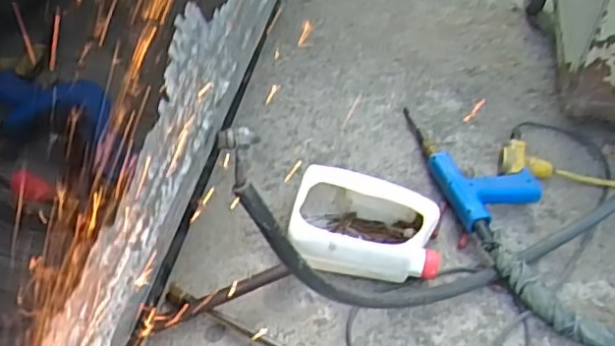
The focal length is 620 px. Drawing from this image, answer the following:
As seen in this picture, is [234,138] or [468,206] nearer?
[234,138]

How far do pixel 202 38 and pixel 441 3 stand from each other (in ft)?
3.602

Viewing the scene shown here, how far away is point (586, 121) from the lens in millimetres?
1288

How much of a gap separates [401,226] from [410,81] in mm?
420

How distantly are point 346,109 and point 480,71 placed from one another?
0.332m

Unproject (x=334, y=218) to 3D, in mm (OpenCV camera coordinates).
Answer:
(45, 77, 1035)

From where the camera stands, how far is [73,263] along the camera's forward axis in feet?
1.220

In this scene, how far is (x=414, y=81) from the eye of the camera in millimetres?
1315

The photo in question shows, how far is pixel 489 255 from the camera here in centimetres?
97.2

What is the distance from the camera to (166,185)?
490 mm

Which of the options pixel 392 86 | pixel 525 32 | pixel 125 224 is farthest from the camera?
pixel 525 32

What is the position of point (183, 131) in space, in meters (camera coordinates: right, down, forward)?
(-0.103, -0.035, 0.513)

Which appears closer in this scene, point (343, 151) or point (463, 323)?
point (463, 323)

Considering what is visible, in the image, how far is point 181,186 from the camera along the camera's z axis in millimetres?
517

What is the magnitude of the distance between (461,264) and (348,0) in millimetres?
790

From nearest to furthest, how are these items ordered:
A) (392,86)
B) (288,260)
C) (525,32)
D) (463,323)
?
(288,260), (463,323), (392,86), (525,32)

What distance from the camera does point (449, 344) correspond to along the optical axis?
35.84 inches

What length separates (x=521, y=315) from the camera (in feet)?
3.094

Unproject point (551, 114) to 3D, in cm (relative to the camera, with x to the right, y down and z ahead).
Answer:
(49.8, -11.9, 126.0)

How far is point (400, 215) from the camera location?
39.99 inches

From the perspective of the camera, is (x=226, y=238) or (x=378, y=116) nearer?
(x=226, y=238)

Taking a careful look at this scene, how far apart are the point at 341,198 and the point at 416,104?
32.0 centimetres

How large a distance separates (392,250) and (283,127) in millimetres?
388
